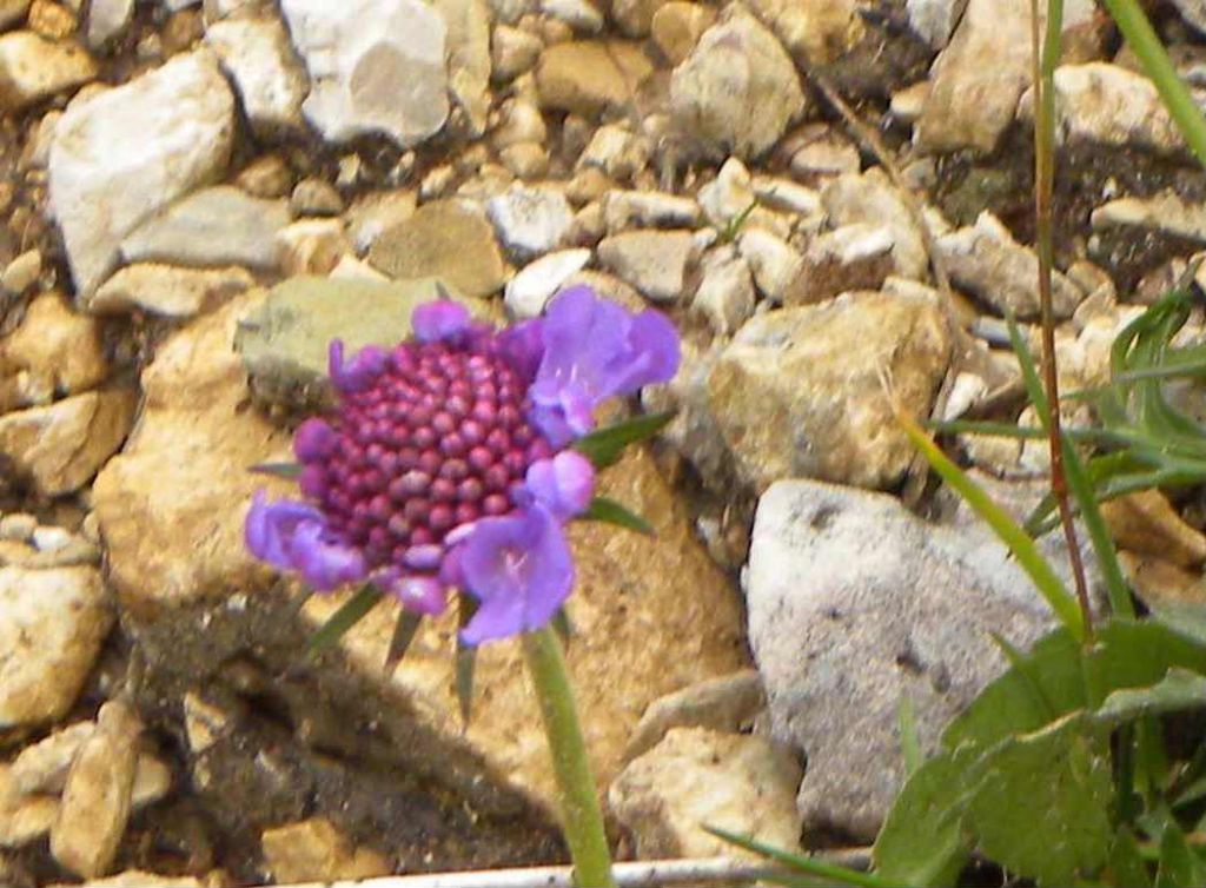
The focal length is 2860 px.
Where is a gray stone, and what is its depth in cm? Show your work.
Pixel: (872, 635)
Opposite edges: (846, 833), (894, 497)
Apparent size = sqrt((894 - 846)^2 + (833 - 497)^2) = 339 px
True size ≈ 2.7 cm
Depth = focal length * true size / apparent size = 2860 * 2.7 / 339 = 22.8 cm
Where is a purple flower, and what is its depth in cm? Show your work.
Pixel: (463, 457)
Opposite edges: (304, 577), (658, 312)
Apparent size = sqrt((658 - 304)^2 + (577 - 312)^2) = 442 px
True size ≈ 2.8 cm
Depth = focal length * true size / apparent size = 2860 * 2.8 / 442 = 18.1 cm
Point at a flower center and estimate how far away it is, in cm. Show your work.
Pixel: (424, 451)
Opposite edges: (338, 534), (511, 366)
Apparent size = sqrt((511 - 338)^2 + (534 - 366)^2) = 241 px
True size ≈ 1.5 cm
Depth = focal length * true size / apparent size = 2860 * 1.5 / 241 = 17.8 cm
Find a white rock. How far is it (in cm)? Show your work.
Pixel: (137, 156)
Opposite edges: (64, 240), (216, 61)
Apparent size = sqrt((216 - 64)^2 + (240 - 61)^2) = 235 px
True size ≈ 2.3 cm
Depth = focal length * true size / apparent size = 2860 * 2.3 / 235 = 28.0 cm
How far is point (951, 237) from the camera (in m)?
0.26
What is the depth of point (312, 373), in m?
0.25
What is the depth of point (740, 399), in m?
0.24
